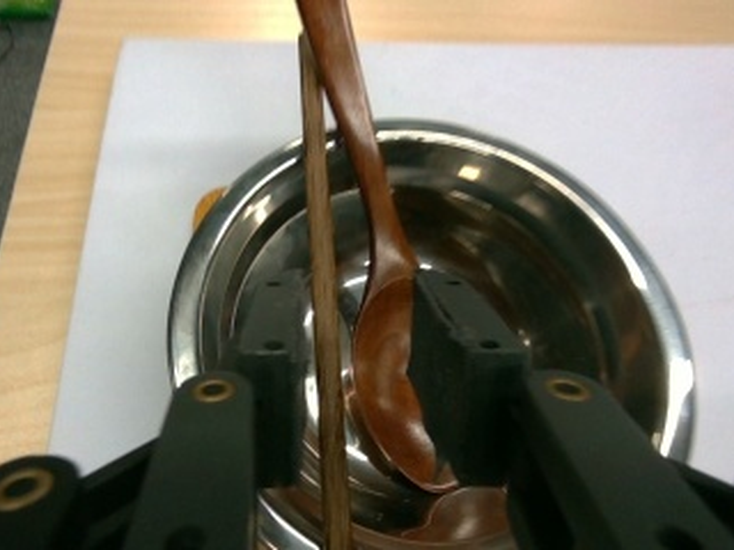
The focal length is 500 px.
For the wooden spoon seen at (384, 333) and the thin stick seen at (319, 285), how much farther from the camera is the first, in metres? -> 0.050 m
Who's farther from the camera here, pixel (427, 195) or pixel (409, 35)? -> pixel (409, 35)
Tell me if pixel (388, 97) is farther away than pixel (475, 278). -> yes
So how far away from us is pixel (33, 216) in this picture, in metres? -> 0.205 m
Pixel (8, 376) is how far from the camera, in metres? -> 0.173 m
how far away is pixel (469, 216) from the camera in this shot
Give it in metres. -> 0.174 m
How far off is the thin stick seen at (319, 285) from pixel (469, 216), in metres? -> 0.087 m
